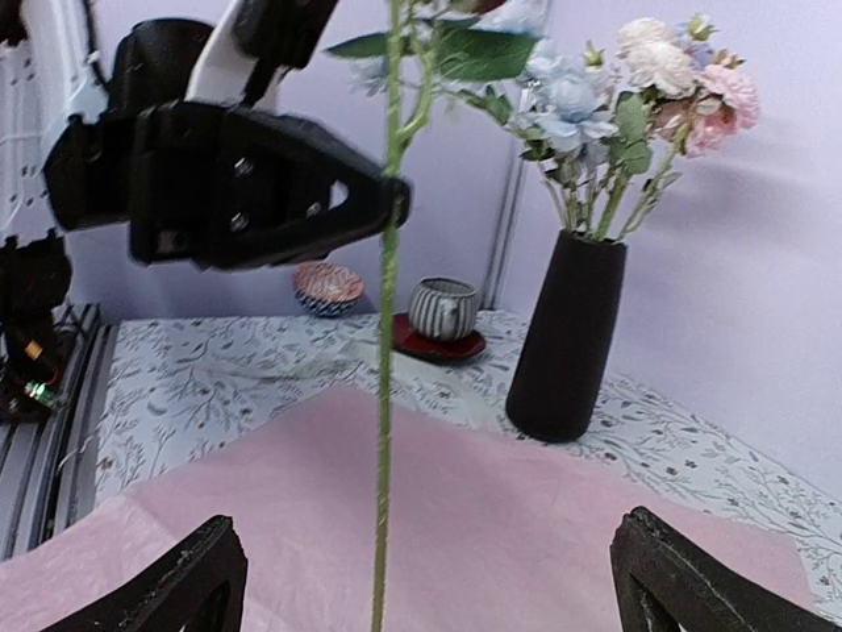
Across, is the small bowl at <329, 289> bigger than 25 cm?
No

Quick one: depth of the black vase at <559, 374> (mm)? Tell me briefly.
The estimated depth of the black vase at <559, 374> from the camera is 427 mm.

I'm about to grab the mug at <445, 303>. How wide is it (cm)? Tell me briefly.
Side to side, the width of the mug at <445, 303> is about 9.1 cm.

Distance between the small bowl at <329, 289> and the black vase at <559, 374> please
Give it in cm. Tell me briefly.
The small bowl at <329, 289> and the black vase at <559, 374> are 43.2 cm apart.

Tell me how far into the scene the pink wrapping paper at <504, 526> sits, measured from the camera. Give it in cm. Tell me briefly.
Looking through the camera, the pink wrapping paper at <504, 526> is about 31.9 cm away.

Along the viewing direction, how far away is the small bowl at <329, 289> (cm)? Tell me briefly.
From where the picture was taken, the small bowl at <329, 289> is about 73.2 cm away.

